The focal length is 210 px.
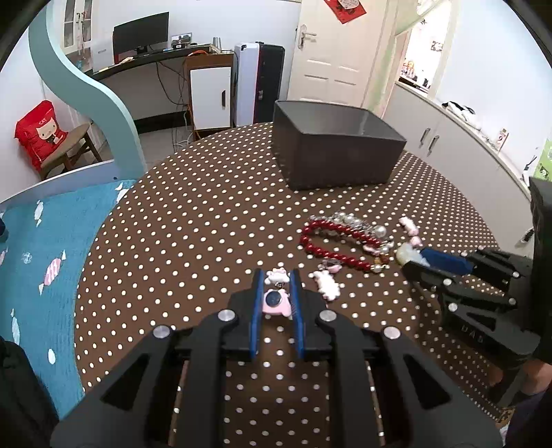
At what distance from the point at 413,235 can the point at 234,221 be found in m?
0.191

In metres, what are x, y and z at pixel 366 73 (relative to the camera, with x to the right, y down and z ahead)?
(0.941, -1.556, 1.654)

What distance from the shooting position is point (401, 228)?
20.8 cm

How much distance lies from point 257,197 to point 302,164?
5.6 centimetres

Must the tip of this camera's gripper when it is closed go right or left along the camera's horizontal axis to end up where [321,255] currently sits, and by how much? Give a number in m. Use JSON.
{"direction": "right", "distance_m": 0.038}

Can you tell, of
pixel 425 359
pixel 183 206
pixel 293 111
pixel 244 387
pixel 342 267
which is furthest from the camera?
pixel 293 111

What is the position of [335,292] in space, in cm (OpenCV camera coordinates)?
(4.4, 5.3, 14.9)

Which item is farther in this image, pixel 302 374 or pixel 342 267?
pixel 342 267

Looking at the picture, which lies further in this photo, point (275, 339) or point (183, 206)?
point (183, 206)

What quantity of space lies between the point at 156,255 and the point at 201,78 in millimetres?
1389

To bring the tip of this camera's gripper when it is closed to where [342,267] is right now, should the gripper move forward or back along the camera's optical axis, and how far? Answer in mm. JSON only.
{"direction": "forward", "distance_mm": 40}

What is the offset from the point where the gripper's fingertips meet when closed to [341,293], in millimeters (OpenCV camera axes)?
(51, 21, 25)

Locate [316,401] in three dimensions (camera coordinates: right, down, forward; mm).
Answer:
(26, 118, 100)

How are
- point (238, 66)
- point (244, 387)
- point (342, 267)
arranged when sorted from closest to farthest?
point (244, 387) → point (342, 267) → point (238, 66)

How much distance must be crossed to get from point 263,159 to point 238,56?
144.5 centimetres

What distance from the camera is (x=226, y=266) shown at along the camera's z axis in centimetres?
16.0

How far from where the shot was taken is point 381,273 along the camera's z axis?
0.170m

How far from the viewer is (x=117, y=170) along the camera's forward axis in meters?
0.550

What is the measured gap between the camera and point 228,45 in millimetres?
1345

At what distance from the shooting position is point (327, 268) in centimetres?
16.3

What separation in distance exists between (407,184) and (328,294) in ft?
0.741

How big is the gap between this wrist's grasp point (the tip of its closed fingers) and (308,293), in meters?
0.037

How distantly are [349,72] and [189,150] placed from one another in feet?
7.063

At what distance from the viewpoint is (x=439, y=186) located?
285 mm

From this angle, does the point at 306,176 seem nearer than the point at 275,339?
No

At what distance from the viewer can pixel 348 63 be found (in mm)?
1562

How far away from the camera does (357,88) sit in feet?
5.877
